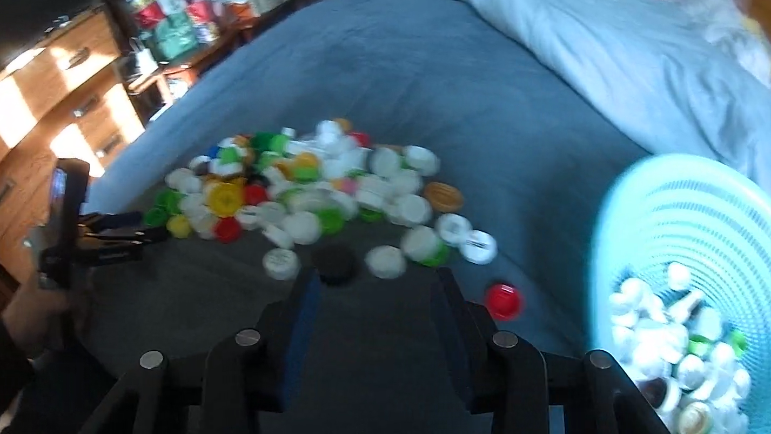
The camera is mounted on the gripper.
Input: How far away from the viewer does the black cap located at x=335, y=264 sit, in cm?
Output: 29.8 centimeters.
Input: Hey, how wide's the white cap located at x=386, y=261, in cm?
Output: 3.3 centimeters.
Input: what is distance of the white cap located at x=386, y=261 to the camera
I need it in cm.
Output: 29.0 centimeters.
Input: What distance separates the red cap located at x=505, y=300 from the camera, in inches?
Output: 10.4 inches.
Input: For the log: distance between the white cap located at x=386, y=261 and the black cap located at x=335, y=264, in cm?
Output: 4.7 centimeters.
